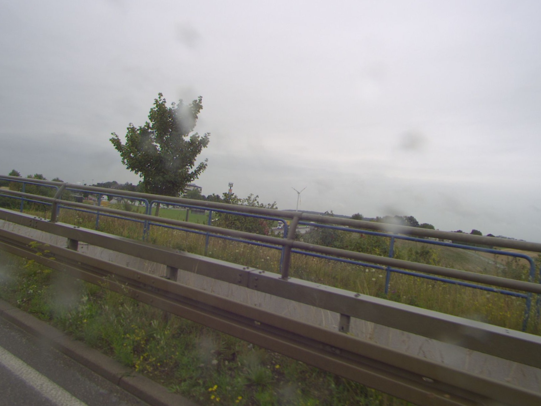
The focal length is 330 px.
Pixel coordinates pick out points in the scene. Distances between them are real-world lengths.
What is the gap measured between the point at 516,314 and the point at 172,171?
13.7m

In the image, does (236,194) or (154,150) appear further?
(154,150)

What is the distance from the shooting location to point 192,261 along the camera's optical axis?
762 centimetres

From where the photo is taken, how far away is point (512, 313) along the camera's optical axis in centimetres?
487

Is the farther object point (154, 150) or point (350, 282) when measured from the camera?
point (154, 150)

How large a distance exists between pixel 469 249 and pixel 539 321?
1.27 m

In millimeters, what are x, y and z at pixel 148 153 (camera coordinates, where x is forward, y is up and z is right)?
(14665, 2088, -5337)

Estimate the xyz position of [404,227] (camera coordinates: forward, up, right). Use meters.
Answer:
(2.59, -0.18, 1.04)

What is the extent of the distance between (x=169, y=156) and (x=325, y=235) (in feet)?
27.3

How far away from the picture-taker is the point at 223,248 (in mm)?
7546

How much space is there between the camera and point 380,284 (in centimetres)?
621

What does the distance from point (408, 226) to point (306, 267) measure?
169 inches

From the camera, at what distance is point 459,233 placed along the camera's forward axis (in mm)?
2435

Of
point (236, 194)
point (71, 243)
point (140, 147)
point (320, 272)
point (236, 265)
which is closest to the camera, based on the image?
point (71, 243)

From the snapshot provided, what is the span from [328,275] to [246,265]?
1.75 meters

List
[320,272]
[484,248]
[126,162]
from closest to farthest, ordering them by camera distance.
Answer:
[484,248] → [320,272] → [126,162]

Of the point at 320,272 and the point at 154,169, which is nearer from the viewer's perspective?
the point at 320,272

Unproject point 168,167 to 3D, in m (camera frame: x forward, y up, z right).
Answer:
(15.04, 1.50, -4.61)

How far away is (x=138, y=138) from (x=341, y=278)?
12.6 meters

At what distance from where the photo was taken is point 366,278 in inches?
237

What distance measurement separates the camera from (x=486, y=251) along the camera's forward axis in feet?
17.1

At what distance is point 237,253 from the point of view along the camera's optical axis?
8132mm

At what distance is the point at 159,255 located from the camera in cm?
801
